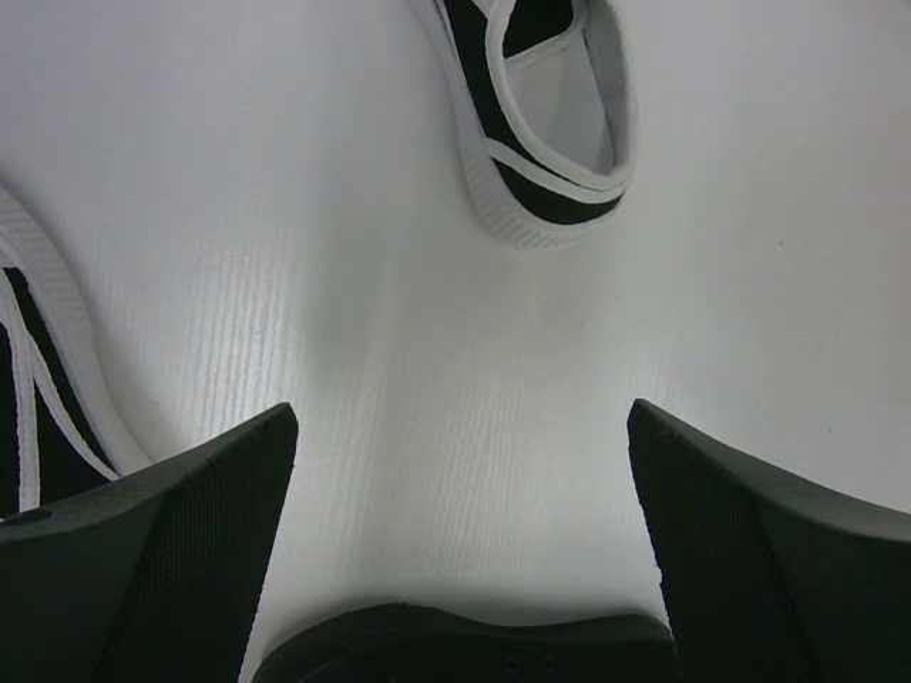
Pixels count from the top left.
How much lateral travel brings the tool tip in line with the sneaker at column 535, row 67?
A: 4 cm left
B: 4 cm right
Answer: B
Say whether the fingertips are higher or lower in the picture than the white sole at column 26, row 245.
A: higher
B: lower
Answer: B
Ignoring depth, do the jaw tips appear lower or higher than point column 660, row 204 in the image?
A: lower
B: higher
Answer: A
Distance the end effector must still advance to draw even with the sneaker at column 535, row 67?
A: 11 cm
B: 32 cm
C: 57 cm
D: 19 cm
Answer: D
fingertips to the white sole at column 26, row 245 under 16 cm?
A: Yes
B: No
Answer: B
